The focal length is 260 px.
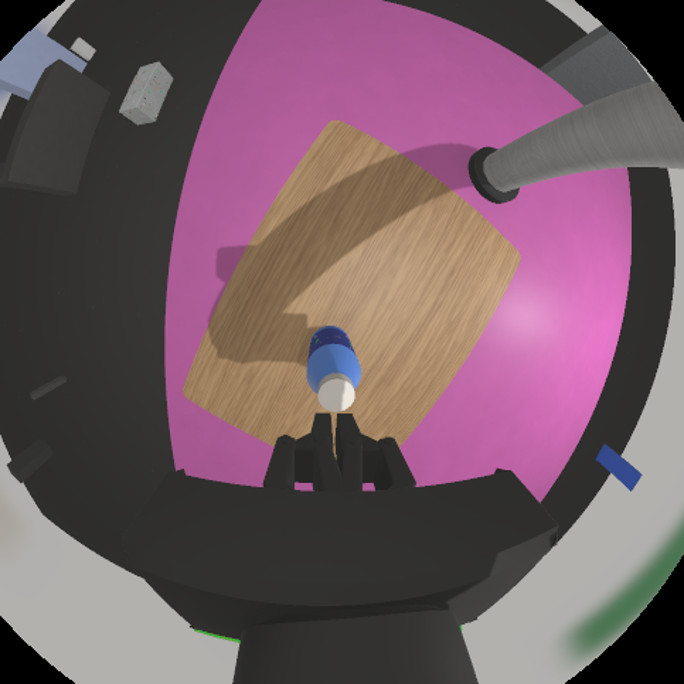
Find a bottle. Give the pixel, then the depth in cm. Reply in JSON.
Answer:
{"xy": [333, 366], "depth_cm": 22.9}

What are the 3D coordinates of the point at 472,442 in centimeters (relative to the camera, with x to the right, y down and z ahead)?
(24.5, 18.6, 42.6)

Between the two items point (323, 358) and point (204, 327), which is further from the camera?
point (204, 327)

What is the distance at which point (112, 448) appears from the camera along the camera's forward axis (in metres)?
1.295

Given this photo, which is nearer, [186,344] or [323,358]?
[323,358]

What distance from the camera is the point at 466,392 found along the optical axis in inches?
15.55

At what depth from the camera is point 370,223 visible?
315 mm

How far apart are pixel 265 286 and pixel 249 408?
0.183m

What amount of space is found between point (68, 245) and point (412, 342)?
1.959 meters

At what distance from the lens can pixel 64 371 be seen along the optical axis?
43.79 inches

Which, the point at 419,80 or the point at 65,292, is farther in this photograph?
the point at 65,292

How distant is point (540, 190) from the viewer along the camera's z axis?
314mm

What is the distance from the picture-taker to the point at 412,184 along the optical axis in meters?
0.304

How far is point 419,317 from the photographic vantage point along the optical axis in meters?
0.354

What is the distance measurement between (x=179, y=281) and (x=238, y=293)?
9.5cm

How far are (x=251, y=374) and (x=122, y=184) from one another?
147.5 centimetres

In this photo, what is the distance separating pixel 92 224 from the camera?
90.9 cm

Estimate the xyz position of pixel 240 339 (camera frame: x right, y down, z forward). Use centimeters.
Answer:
(-13.9, -0.4, 34.2)
